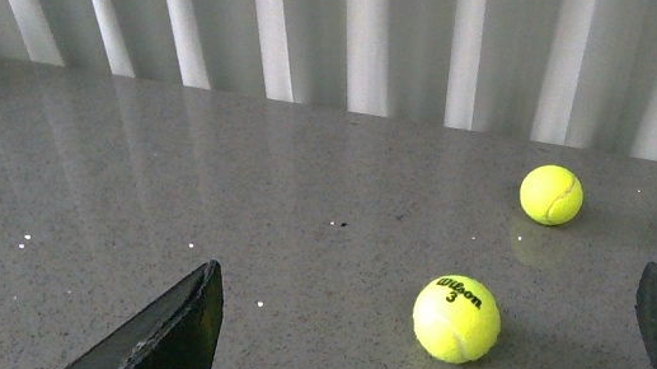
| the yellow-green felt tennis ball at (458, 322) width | 2.6 inches |
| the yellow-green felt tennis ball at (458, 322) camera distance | 14.8 inches |
